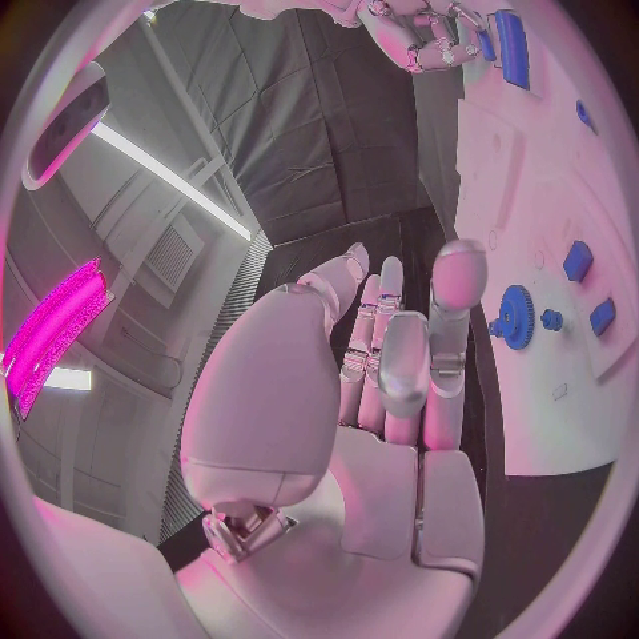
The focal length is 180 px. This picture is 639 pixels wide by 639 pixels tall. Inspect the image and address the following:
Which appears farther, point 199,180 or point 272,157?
point 199,180

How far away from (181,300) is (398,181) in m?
1.902

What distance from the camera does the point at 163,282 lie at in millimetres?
1240

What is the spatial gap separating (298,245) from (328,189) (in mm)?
419

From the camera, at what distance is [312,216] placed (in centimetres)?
122.3

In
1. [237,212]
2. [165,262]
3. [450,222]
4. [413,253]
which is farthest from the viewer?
[237,212]

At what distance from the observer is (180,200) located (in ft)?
3.836

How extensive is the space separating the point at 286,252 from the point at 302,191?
41.3cm

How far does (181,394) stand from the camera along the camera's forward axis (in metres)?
1.134

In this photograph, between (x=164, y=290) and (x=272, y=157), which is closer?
(x=272, y=157)

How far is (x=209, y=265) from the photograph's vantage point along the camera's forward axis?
5.365 feet

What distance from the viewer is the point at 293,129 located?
820 mm

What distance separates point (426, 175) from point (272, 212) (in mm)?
1081

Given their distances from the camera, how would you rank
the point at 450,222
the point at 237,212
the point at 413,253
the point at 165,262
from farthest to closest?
the point at 237,212, the point at 165,262, the point at 413,253, the point at 450,222

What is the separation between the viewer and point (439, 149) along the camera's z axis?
0.312 metres

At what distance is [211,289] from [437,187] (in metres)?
1.844

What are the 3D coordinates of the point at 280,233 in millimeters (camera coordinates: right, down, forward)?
(-337, -557, 1364)

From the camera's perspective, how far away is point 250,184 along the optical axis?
107.3 centimetres

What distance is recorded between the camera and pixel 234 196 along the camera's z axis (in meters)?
1.999

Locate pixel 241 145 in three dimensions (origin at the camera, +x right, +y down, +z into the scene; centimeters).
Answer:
(-51.7, -89.6, 88.7)

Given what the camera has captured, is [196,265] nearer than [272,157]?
No

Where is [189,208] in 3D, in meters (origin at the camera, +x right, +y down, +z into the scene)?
(-1.336, -0.906, 1.404)

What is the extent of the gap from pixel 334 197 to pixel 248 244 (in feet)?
3.958
